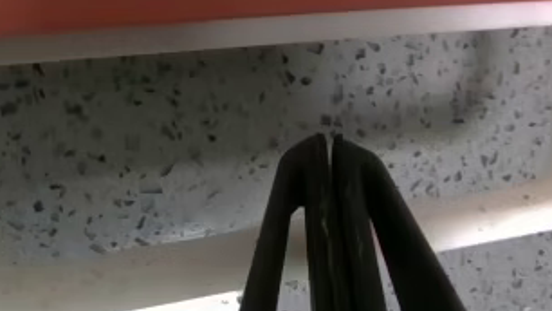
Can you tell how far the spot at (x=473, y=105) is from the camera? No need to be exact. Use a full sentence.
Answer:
The spot at (x=473, y=105) is at a depth of 18 cm.
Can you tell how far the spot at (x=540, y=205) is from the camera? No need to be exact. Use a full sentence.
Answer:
The spot at (x=540, y=205) is at a depth of 14 cm.
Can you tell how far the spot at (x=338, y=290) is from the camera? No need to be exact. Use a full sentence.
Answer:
The spot at (x=338, y=290) is at a depth of 9 cm.
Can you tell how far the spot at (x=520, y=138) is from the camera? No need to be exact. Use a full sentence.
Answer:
The spot at (x=520, y=138) is at a depth of 19 cm.
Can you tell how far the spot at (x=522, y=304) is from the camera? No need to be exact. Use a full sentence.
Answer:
The spot at (x=522, y=304) is at a depth of 20 cm.
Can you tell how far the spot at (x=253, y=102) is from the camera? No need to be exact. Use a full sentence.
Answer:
The spot at (x=253, y=102) is at a depth of 16 cm.
